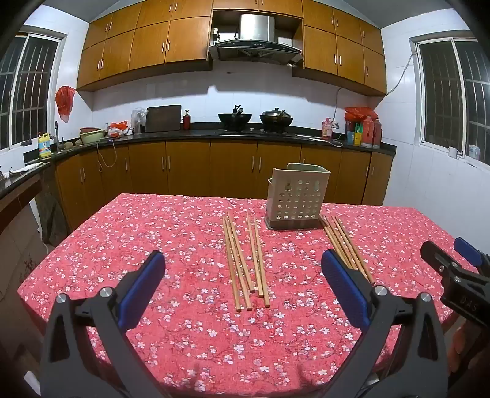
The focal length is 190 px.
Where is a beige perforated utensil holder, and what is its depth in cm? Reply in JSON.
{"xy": [295, 199], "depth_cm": 40.9}
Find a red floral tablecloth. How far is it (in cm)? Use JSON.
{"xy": [137, 229], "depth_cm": 38.4}
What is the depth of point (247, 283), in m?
0.274
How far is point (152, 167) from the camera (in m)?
1.482
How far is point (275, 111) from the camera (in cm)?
159.6
